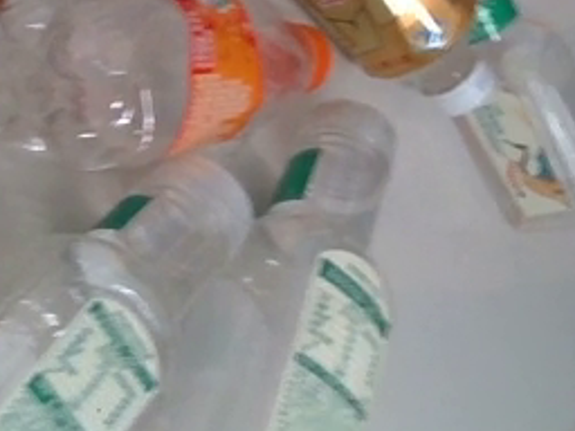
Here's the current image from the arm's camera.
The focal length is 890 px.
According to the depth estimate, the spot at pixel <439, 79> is 16.7 inches from the camera.
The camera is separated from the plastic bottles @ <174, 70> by 10.6 inches.
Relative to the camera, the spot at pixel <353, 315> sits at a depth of 11.7 inches.
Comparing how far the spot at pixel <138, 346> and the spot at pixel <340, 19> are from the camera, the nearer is the spot at pixel <138, 346>.
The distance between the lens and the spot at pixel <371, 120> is 14.1 inches.
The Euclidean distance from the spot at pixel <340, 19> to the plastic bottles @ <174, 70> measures 5.5 inches.
